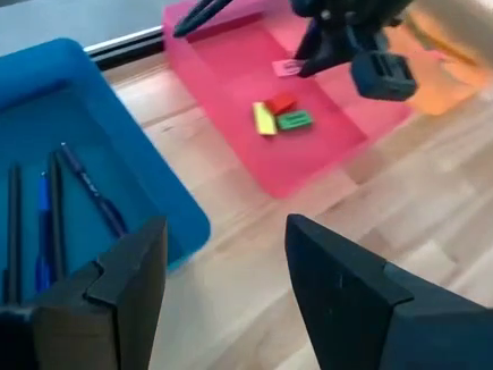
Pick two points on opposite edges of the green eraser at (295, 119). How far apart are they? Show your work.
Actual span ≈ 4.3 cm
Endpoints: (277, 123), (310, 117)
Apparent span = sqrt((310 - 277)^2 + (123 - 117)^2) = 34 px
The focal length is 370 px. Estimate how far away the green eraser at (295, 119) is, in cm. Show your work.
Depth = focal length * actual span / apparent span = 370 * 4.3 / 34 = 46.8 cm
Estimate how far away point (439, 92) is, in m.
0.493
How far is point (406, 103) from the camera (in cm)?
40.8
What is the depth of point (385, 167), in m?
0.444
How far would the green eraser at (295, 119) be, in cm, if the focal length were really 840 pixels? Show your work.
Depth = focal length * actual span / apparent span = 840 * 4.3 / 34 = 106.2 cm
